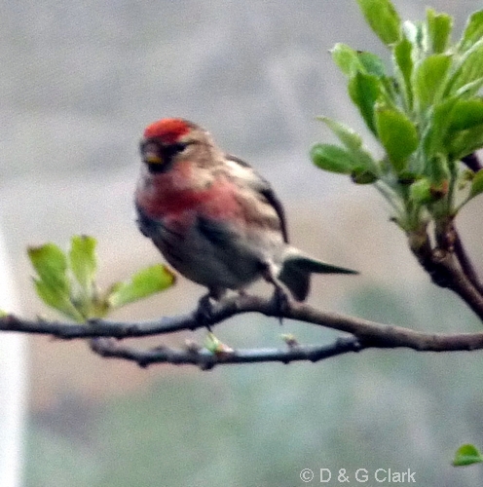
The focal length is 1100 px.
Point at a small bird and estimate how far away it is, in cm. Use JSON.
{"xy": [215, 215], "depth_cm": 47.1}
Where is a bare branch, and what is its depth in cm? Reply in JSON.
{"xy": [221, 358], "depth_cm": 41.6}
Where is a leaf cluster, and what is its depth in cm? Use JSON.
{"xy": [81, 281], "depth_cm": 38.8}
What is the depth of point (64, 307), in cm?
38.3
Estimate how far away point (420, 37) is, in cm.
37.9
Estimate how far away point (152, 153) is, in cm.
45.5
